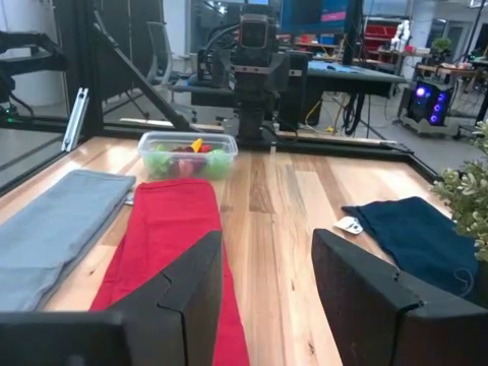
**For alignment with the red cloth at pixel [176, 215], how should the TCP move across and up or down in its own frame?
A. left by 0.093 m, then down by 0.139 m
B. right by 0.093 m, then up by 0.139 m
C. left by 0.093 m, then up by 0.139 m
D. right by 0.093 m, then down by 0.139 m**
A

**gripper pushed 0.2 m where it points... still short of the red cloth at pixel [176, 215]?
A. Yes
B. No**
A

